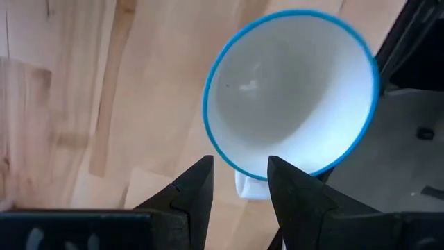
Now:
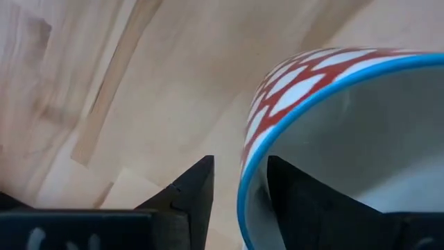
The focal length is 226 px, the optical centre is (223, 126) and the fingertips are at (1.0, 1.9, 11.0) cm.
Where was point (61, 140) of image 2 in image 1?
[78, 160]
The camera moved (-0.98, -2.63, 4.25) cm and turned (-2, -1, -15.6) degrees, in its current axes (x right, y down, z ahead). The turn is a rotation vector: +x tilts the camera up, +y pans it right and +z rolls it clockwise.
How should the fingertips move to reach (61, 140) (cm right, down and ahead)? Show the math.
Match in image 1: (78, 160)
Lens distortion: small
With the camera's turn undone = (78, 160) rotated by (2, 1, 15.6) degrees = (81, 113)
Disparity in y = 113 - 140 = -27 px
Pixels from centre = 113 - 126 = -13 px
Depth = (focal length * move down - pixels from centre * move ahead) / disparity = (226 * (-2.63) - (-13) * 4.25) / (-27) = (-594.38 - (-55.25)) / (-27) = -539.13 / (-27) = 20.0 cm
Right of the camera ≈ -14.6 cm
Down from the camera ≈ 1.2 cm
From the fingertips = (right, down, depth) - fingertips = (-14.6, 1.2, 20.0) - (1.0, 1.9, 11.0) = (-15.6, -0.7, 9.0) cm
Would closing now pinch that exact spot? no
